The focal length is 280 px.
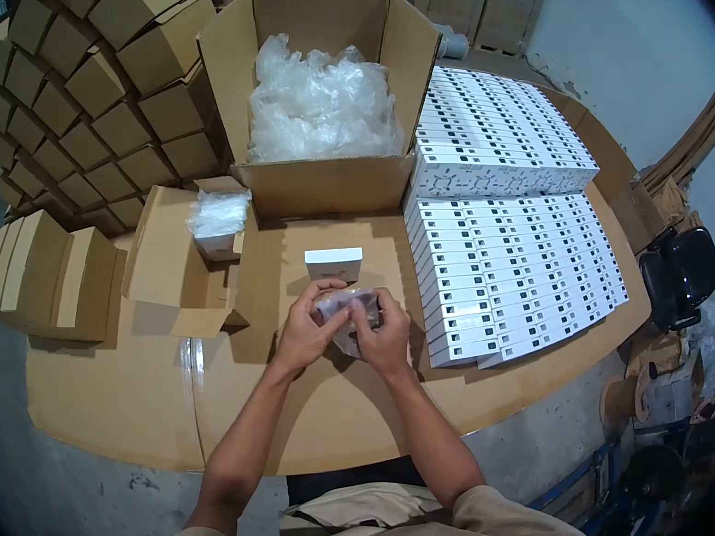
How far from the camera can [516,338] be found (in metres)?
0.386

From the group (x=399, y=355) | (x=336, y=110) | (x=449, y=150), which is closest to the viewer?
(x=399, y=355)

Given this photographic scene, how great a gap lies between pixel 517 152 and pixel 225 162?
1.752ft

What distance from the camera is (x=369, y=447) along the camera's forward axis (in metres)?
0.366

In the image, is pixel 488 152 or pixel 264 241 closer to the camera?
pixel 488 152

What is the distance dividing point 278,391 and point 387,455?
20.0cm

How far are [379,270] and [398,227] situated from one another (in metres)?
0.105

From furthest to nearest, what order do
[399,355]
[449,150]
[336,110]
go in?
1. [336,110]
2. [449,150]
3. [399,355]

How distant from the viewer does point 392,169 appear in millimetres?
446

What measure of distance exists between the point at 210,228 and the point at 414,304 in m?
0.357

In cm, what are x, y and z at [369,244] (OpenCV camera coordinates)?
(2.1, -4.3, 52.2)

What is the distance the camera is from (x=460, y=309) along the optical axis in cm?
40.2

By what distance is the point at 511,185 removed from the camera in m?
0.485

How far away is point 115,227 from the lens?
41.1cm

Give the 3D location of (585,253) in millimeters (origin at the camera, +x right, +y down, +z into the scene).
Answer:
(496, -23, 468)

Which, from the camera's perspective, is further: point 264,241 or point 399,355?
point 264,241

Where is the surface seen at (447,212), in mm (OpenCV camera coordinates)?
(159, -95, 473)

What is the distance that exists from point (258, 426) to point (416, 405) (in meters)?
0.214

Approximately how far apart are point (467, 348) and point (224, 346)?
375 mm

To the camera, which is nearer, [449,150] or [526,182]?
[449,150]

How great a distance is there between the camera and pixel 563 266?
450mm

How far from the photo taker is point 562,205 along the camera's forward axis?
1.698ft

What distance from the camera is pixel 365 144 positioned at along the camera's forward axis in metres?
0.477
